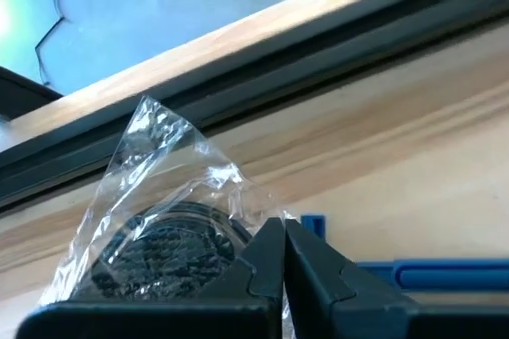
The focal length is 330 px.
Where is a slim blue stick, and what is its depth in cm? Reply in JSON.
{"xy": [458, 272], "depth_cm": 10.4}
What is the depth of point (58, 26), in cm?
126.6
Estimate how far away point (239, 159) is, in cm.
12.7
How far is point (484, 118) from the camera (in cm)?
11.0
